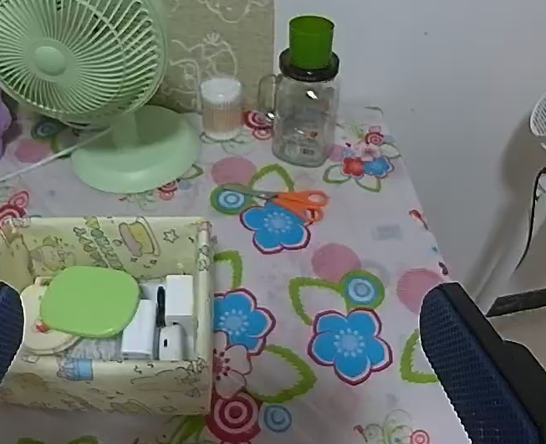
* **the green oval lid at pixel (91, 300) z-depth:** 438 millimetres
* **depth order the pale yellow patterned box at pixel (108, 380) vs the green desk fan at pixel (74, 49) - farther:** The green desk fan
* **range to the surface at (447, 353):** 106 millimetres
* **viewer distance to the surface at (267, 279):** 538 millimetres
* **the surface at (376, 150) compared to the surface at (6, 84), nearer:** The surface at (6, 84)
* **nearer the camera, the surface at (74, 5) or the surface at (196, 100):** The surface at (74, 5)
